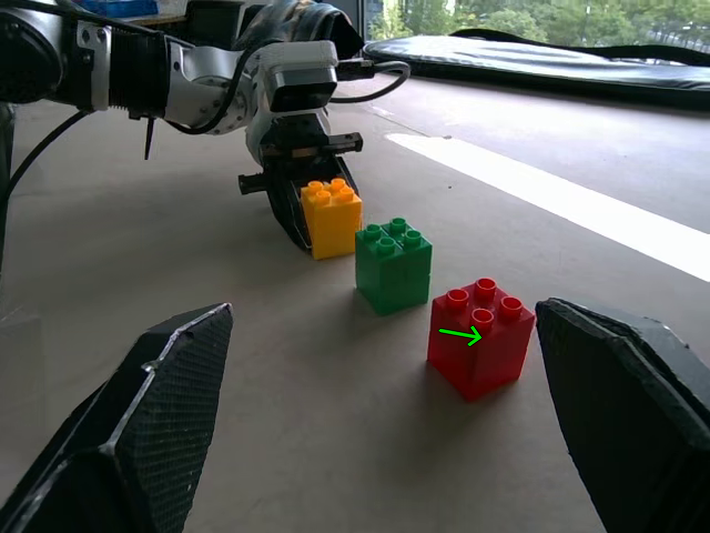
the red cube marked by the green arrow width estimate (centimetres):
4.9
